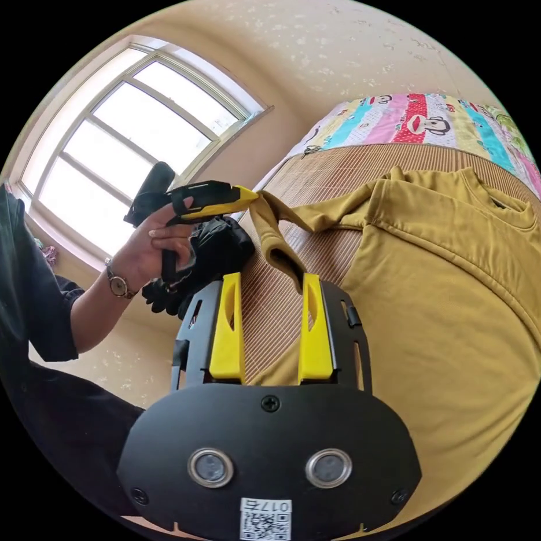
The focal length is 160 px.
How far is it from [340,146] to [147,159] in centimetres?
136.3

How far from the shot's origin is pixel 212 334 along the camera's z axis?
0.238ft

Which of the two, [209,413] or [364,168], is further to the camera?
[364,168]

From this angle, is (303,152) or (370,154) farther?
(303,152)

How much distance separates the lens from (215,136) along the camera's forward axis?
107.7cm

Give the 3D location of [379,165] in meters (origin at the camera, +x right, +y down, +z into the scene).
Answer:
(0.313, -0.305, 0.350)

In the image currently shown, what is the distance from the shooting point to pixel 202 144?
108.9 cm

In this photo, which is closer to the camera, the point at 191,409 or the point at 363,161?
the point at 191,409

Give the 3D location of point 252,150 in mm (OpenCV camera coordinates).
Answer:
(-148, -998, 1146)

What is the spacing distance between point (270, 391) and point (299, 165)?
80.9 cm

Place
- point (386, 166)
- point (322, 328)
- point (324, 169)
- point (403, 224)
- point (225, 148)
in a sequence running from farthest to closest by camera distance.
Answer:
point (225, 148) → point (324, 169) → point (386, 166) → point (403, 224) → point (322, 328)

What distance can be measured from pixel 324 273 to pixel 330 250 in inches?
2.21

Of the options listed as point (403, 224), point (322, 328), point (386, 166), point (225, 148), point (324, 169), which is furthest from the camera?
point (225, 148)

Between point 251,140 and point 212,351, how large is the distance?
153.5 centimetres

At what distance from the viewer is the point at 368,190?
11.85 inches

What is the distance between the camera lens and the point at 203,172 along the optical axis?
1103 millimetres

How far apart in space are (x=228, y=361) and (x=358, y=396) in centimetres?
5.4

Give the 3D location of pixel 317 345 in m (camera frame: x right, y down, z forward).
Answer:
(0.022, 0.035, 0.069)

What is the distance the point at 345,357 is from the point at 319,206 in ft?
1.330

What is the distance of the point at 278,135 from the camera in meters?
1.155

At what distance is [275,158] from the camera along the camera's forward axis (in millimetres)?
1229

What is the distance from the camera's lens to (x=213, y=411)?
0.039 meters

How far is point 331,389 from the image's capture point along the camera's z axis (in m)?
0.045
